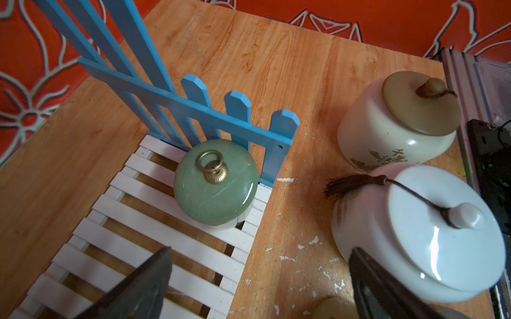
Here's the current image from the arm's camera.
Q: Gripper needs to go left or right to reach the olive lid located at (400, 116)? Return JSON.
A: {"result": "right"}
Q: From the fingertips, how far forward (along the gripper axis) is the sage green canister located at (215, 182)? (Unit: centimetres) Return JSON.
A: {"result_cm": 7.1}
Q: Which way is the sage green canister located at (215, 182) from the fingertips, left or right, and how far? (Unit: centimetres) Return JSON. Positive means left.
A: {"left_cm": 3.9}
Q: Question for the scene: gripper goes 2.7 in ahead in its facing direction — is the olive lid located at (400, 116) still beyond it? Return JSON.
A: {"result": true}
